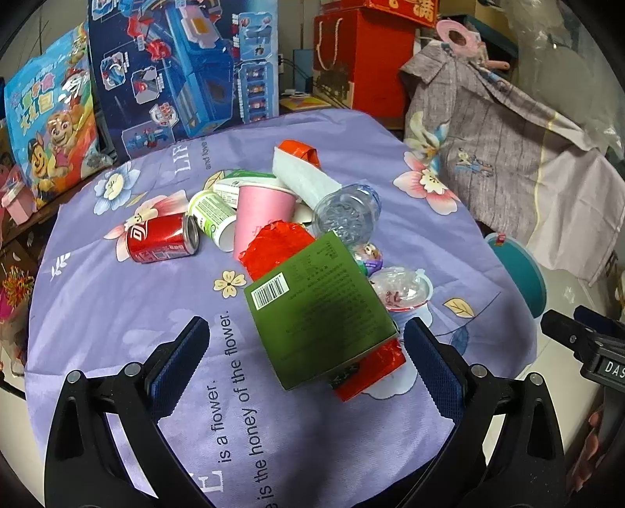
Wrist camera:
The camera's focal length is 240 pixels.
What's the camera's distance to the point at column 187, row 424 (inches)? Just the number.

6.7

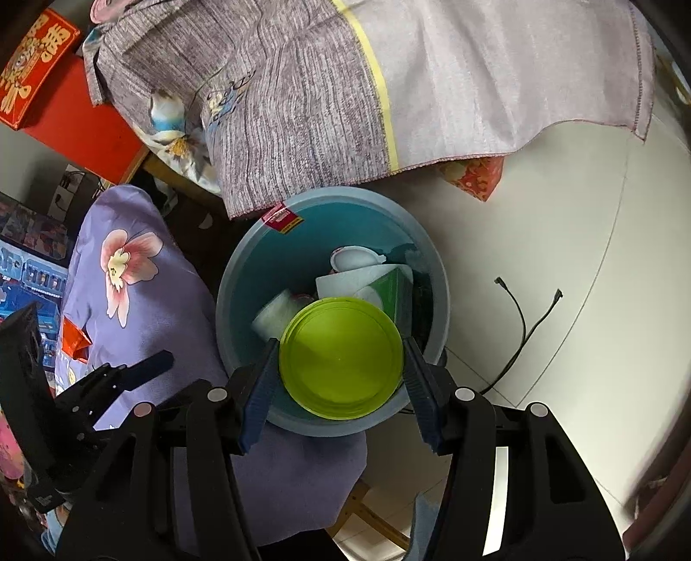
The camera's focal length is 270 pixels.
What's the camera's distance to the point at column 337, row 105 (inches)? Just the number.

9.3

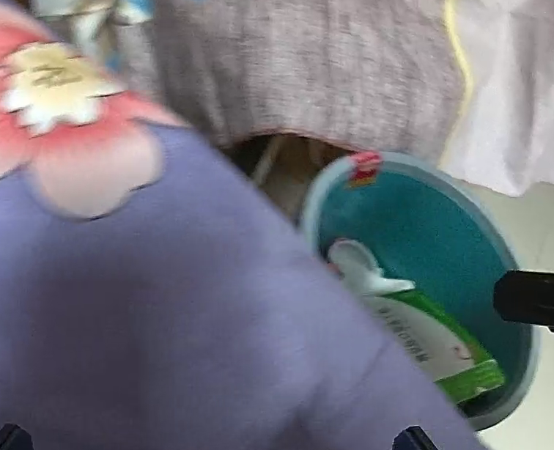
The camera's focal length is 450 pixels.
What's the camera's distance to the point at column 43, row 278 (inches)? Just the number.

6.3

